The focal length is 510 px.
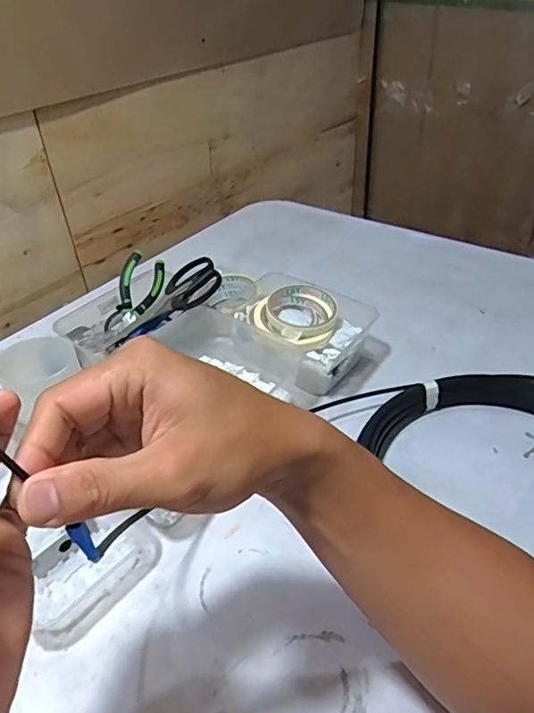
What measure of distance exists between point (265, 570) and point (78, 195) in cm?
70.4

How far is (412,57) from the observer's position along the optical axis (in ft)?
4.259

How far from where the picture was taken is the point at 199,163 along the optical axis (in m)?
1.064

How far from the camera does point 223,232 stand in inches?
37.88

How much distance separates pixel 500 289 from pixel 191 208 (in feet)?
2.091

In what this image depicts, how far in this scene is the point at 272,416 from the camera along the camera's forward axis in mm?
240

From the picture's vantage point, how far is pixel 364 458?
0.874 feet

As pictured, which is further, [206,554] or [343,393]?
[343,393]

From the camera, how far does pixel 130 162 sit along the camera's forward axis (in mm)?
932

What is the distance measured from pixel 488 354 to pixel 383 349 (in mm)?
137

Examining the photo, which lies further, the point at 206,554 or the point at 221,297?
the point at 221,297

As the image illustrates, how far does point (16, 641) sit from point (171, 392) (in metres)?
0.112

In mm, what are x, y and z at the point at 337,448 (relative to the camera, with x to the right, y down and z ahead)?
(35, 45, 253)

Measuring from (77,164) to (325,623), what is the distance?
0.779 m

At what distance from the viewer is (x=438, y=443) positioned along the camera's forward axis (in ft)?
1.749

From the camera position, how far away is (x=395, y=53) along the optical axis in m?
1.325

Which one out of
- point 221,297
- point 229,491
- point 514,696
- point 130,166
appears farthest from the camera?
point 130,166

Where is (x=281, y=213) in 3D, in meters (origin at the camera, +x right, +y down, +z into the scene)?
(0.029, -0.279, 1.001)

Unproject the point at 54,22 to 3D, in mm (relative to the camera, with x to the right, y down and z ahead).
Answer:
(-304, -478, 733)

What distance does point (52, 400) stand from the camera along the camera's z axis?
0.215 meters

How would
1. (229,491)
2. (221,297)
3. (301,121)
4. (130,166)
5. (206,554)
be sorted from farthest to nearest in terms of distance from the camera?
(301,121)
(130,166)
(221,297)
(206,554)
(229,491)

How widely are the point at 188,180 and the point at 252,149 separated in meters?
0.208
